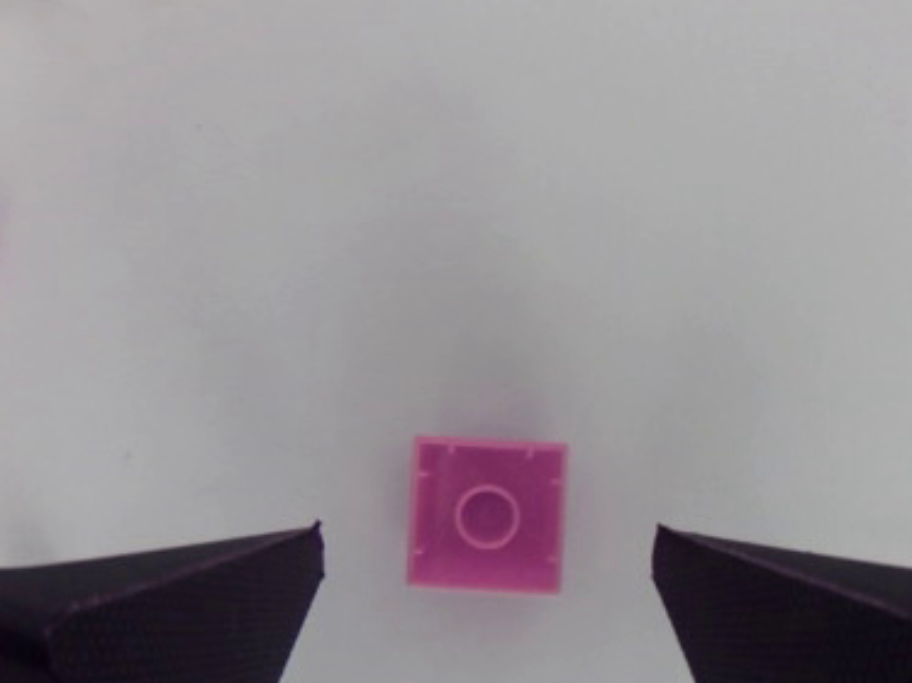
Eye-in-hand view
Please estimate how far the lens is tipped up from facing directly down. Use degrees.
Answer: About 14 deg.
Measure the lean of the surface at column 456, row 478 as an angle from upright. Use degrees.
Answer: About 82 deg.
